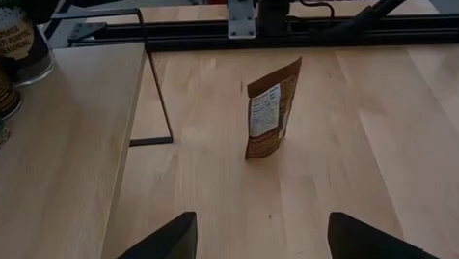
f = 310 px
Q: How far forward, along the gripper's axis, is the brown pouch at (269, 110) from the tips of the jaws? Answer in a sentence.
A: I'd say 10.3 inches.
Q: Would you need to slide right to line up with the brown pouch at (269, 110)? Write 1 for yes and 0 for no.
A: 1
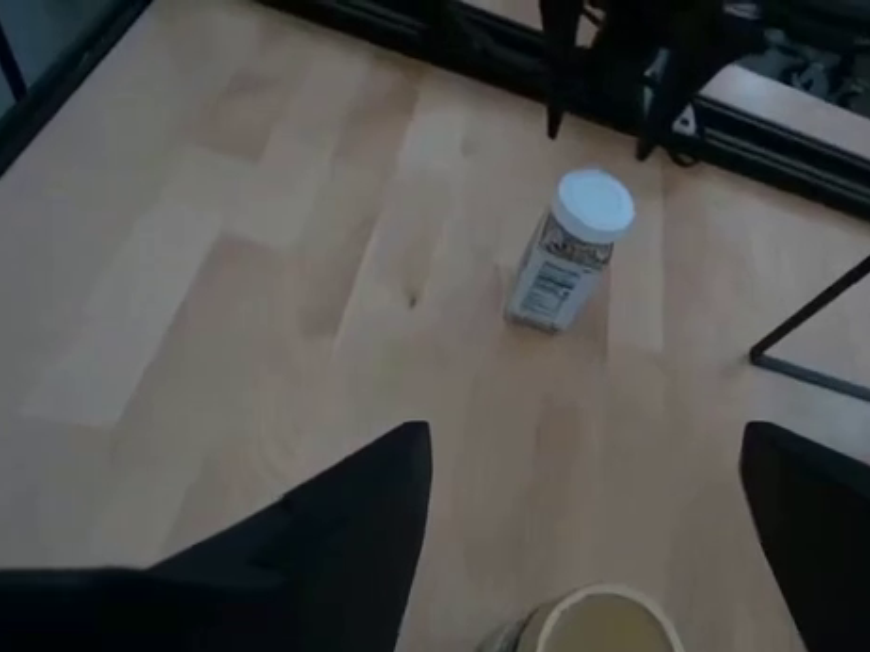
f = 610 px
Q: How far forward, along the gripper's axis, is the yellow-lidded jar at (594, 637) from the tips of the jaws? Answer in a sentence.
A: I'd say 2.7 inches.
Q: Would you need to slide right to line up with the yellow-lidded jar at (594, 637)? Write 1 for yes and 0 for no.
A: 1
